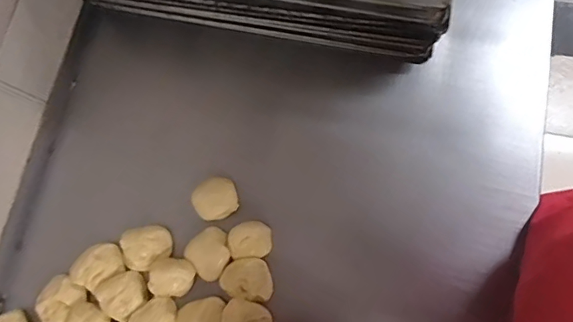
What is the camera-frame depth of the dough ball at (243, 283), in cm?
52.4
